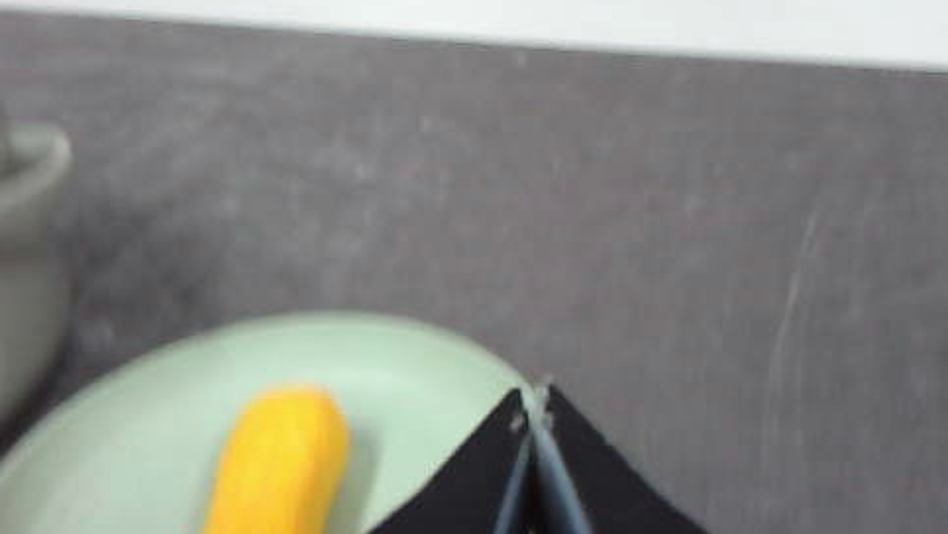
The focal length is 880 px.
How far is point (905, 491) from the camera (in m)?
0.34
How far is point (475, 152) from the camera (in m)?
0.60
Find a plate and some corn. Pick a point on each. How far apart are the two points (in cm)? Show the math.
Plate: pixel (89, 458), depth ≈ 33.5 cm
Corn: pixel (273, 481), depth ≈ 29.3 cm
Difference across the image ≈ 8.2 cm
Depth difference = 33.5 - 29.3 = 4.2 cm
Distance = √(difference across the image² + depth difference²) = √(8.2² + 4.2²) = 9.2 cm
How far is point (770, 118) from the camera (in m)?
0.64
